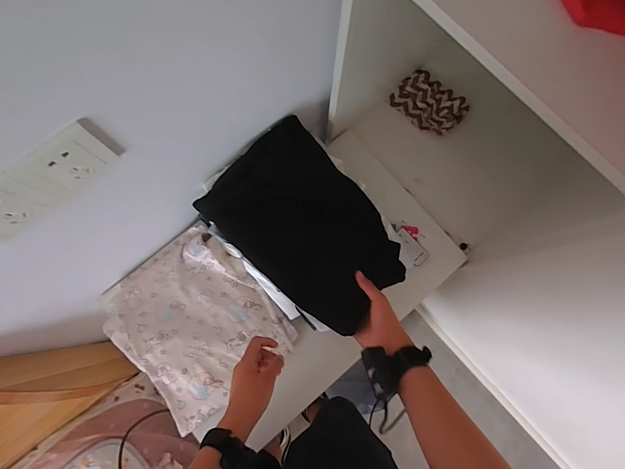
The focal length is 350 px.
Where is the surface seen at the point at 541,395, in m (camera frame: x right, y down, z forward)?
(0.682, 0.481, 1.032)

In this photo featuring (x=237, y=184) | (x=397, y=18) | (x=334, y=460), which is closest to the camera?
(x=334, y=460)

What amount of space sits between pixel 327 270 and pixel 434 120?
45.7 centimetres

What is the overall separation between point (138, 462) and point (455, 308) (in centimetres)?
99.4

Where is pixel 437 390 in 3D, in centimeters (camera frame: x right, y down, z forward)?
(16.7, 20.8, 46.1)

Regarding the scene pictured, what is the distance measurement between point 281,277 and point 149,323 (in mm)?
294

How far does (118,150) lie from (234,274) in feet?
1.089

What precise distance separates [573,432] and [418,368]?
857 millimetres

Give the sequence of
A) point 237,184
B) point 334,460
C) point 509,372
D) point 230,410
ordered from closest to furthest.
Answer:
point 230,410
point 334,460
point 237,184
point 509,372

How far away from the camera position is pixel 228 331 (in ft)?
2.206

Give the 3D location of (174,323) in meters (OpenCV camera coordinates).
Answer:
(-0.277, 0.178, 0.693)

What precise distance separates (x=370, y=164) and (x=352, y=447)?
0.558 metres

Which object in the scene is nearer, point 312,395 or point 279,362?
point 279,362

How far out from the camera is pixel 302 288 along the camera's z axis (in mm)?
640

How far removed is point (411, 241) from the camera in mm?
760

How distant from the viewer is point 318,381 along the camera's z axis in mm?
702

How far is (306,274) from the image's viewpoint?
25.49 inches

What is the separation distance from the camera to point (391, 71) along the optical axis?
841 mm

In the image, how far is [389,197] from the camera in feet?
2.510

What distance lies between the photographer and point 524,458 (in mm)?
1290

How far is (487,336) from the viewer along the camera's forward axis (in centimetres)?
109.2

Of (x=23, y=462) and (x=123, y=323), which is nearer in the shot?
(x=123, y=323)

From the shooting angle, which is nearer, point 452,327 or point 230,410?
point 230,410
